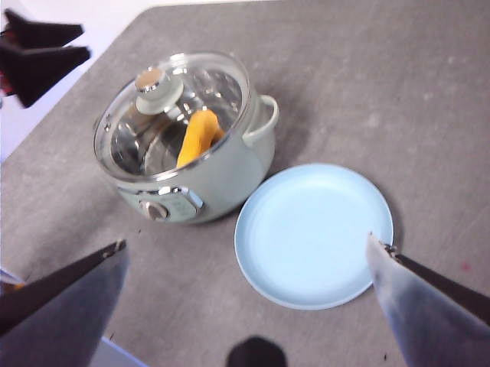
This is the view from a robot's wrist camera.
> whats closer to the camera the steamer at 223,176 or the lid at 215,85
Going with the steamer.
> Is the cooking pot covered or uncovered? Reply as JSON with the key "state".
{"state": "covered"}
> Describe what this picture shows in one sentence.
A pale pot with a clear lid and a yellow-orange item visible through it sits beside a light blue plate on a grey-brown surface, with blurry gripper fingers at the lower edges.
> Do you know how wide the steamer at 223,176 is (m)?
Probably around 0.229m.
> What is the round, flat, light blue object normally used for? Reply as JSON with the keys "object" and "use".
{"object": "plate", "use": "serving or holding food"}
